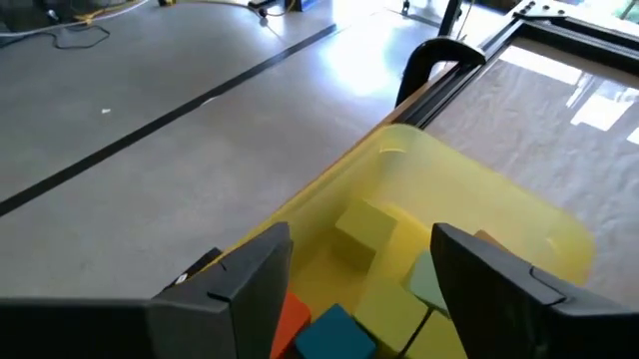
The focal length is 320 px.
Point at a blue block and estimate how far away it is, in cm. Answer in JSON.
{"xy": [333, 339], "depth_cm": 15.7}
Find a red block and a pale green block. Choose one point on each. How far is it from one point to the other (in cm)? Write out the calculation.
Red block: at (296, 313), depth: about 16.4 cm
Pale green block: at (389, 312), depth: about 16.6 cm
Gap across the image: about 4.8 cm
Depth gap = 16.6 - 16.4 = 0.2 cm
Total distance = sqrt(gap across the image^2 + depth gap^2) = sqrt(4.8^2 + 0.2^2) = 4.8 cm
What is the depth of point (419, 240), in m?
0.227
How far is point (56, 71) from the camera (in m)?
1.803
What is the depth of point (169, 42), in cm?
206.0
